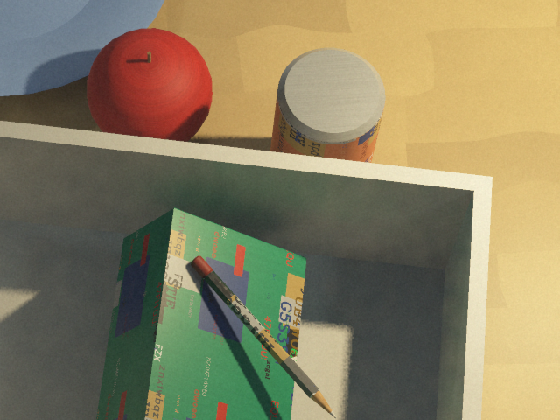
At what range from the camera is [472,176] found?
3.334 feet

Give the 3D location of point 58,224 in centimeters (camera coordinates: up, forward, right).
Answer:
(-0.9, 111.2, -14.5)

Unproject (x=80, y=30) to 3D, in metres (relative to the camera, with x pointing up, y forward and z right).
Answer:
(0.124, 1.174, -0.138)

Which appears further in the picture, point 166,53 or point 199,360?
point 166,53

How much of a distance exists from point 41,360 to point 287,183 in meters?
0.196

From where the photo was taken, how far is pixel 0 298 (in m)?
1.090

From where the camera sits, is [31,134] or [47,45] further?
[47,45]

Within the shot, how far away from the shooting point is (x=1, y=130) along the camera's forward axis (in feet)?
3.315

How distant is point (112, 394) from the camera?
99.9 cm

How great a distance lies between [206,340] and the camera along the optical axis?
995mm

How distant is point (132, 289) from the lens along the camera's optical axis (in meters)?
1.023

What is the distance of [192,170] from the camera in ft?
3.360

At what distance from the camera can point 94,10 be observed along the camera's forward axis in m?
1.183

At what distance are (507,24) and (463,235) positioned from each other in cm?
22.8

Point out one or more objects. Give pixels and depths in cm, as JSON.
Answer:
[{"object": "can", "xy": [328, 106], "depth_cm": 102.9}]

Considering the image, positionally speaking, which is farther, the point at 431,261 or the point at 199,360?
the point at 431,261

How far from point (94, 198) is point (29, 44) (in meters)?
0.154

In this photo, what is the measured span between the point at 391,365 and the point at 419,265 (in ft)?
0.237
